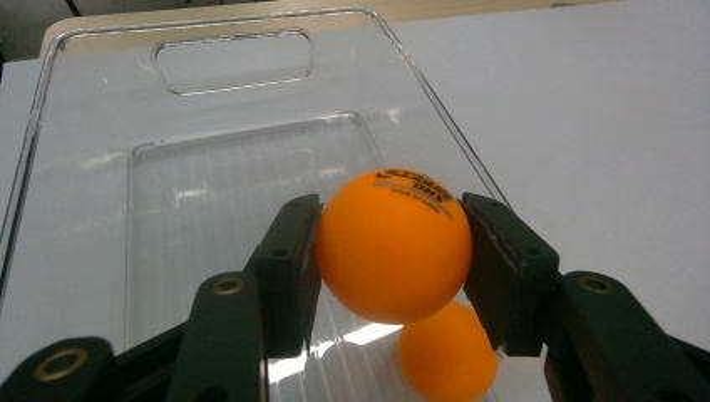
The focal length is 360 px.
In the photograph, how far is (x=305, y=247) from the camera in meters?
0.082

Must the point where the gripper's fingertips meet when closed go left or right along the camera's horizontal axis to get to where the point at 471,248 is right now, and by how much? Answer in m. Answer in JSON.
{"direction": "right", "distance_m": 0.019}

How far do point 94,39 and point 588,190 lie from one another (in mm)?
300

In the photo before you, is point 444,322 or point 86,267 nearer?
point 444,322

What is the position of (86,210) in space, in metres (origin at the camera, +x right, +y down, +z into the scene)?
(-0.153, 0.005, 0.205)

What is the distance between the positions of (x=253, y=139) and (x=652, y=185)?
0.912ft

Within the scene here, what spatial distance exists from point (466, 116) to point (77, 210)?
26.1cm

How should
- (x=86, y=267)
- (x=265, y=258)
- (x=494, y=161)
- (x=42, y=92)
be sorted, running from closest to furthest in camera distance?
(x=265, y=258) → (x=42, y=92) → (x=86, y=267) → (x=494, y=161)

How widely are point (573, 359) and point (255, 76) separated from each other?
0.274 m

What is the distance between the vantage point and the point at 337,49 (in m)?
0.217

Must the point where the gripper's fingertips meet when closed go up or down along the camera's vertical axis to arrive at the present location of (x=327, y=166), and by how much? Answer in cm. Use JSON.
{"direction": "up", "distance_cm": 3.0}

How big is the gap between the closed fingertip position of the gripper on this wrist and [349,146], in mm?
142

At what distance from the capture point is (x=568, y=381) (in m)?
0.066

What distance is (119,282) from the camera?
18.4 cm

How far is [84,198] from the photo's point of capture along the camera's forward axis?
0.686ft

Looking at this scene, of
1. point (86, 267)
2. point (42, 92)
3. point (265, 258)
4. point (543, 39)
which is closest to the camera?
point (265, 258)

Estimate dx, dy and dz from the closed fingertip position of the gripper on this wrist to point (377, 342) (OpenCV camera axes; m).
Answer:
(0.001, 0.062, 0.064)

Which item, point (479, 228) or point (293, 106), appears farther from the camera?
point (293, 106)

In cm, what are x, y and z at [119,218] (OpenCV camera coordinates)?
(-13.3, 1.0, 20.4)

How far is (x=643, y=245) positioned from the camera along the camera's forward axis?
222mm

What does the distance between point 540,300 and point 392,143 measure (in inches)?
7.54

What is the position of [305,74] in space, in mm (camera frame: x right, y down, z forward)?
(-31, -79, 226)

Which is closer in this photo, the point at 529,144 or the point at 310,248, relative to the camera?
the point at 310,248

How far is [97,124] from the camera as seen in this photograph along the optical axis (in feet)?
0.778

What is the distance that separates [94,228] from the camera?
0.653 ft

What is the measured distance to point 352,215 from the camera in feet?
0.274

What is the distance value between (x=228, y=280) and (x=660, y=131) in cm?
35.1
